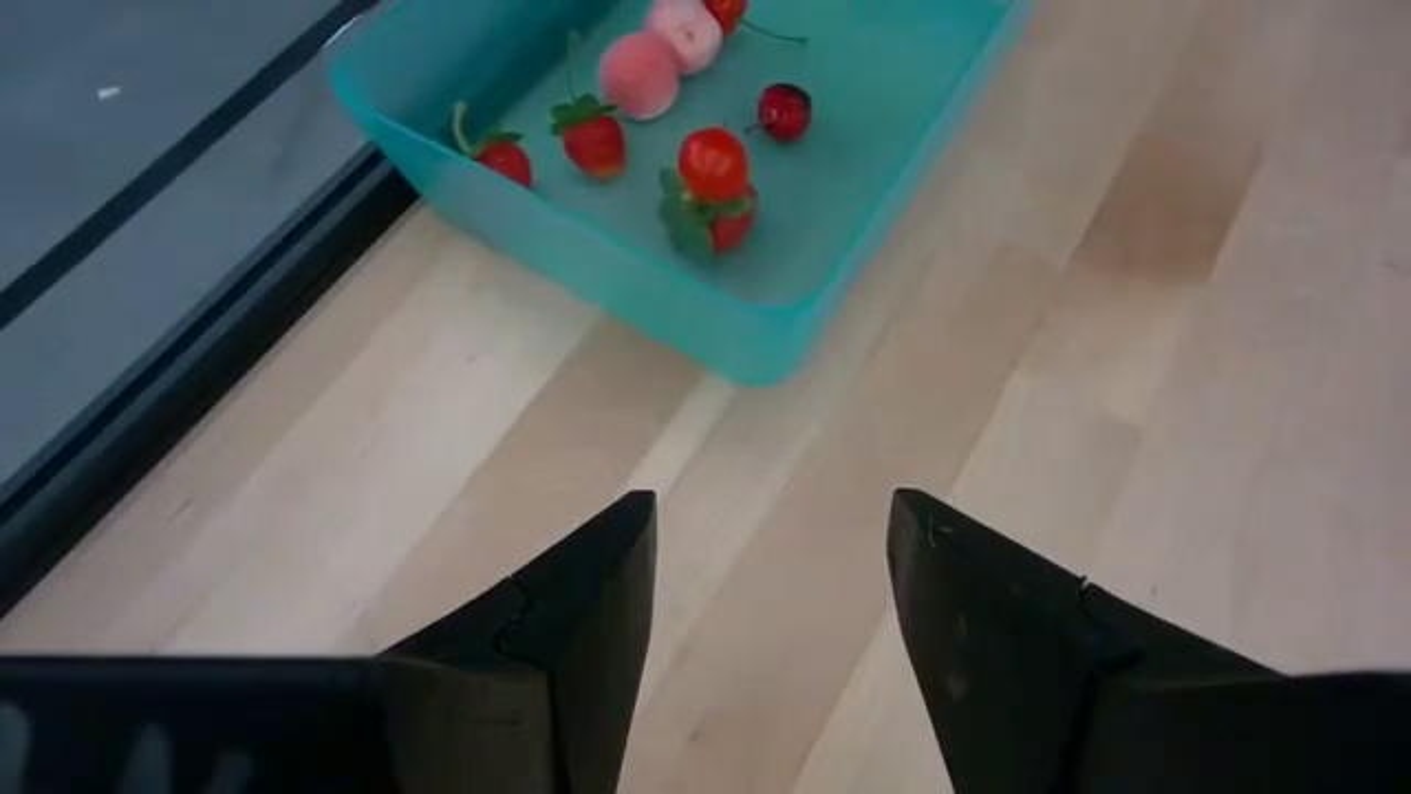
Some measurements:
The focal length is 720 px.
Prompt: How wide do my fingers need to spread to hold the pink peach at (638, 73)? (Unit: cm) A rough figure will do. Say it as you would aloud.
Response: three centimetres

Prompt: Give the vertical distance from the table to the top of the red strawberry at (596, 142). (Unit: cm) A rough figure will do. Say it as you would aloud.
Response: two centimetres

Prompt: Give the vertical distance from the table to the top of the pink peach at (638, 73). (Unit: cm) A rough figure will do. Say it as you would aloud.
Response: three centimetres

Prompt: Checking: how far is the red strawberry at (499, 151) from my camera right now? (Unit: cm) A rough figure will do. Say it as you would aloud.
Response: twenty-seven centimetres

